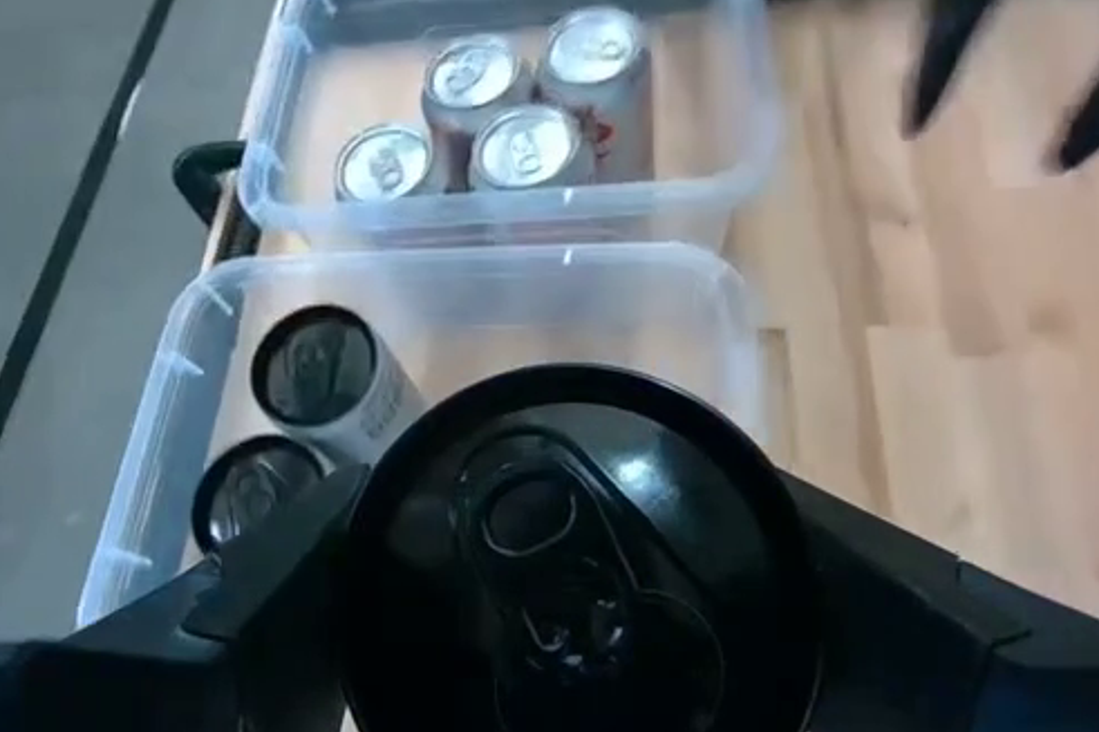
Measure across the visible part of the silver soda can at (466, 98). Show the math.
Real size: about 6.8 cm
Edges: (435, 139), (509, 43)
Size in the image = sqrt((509 - 435)^2 + (139 - 43)^2) = 121 px
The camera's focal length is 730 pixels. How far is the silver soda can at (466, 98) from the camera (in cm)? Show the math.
Depth = focal length * real size / size in the image = 730 * 6.8 / 121 = 41.0 cm
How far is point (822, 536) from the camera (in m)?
0.083
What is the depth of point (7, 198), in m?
2.002
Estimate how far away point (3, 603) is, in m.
1.460
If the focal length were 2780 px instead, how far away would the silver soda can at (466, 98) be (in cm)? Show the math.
Depth = focal length * real size / size in the image = 2780 * 6.8 / 121 = 156.2 cm
